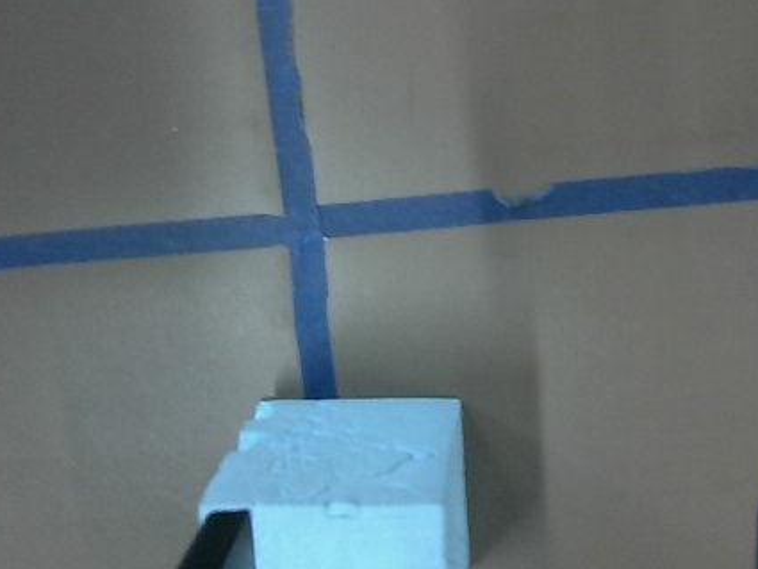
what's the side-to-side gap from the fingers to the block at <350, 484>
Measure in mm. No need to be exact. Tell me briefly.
Close to 33 millimetres left.

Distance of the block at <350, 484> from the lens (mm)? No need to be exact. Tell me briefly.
Close to 199 millimetres.

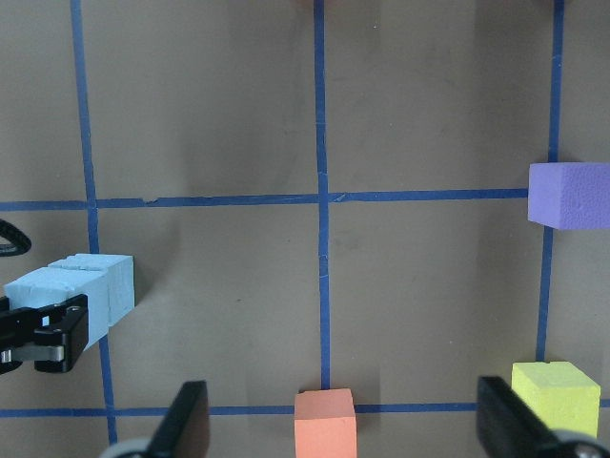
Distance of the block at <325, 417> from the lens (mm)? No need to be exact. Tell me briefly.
Close to 442 millimetres.

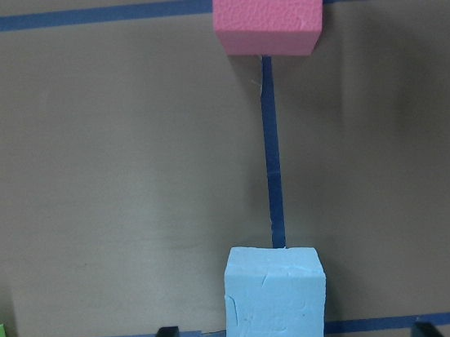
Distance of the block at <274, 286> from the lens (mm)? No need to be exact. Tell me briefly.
Close to 223 millimetres.

